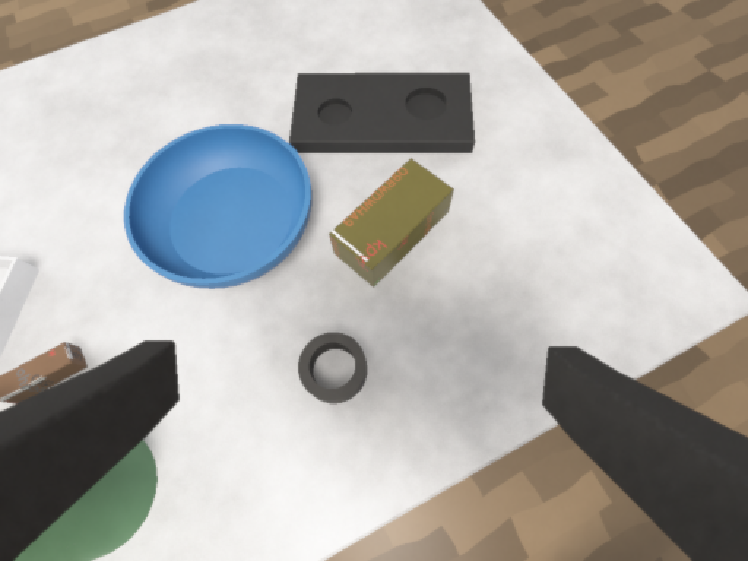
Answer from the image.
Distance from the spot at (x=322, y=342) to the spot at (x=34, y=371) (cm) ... 20.3 centimeters
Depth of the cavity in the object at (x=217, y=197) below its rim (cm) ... 3.1 centimeters
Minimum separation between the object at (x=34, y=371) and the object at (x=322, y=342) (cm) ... 16.2 centimeters
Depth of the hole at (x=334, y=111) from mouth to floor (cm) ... 0.7 centimeters
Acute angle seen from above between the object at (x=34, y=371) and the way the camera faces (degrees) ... 63°
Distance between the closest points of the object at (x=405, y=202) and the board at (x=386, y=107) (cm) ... 3.2 centimeters
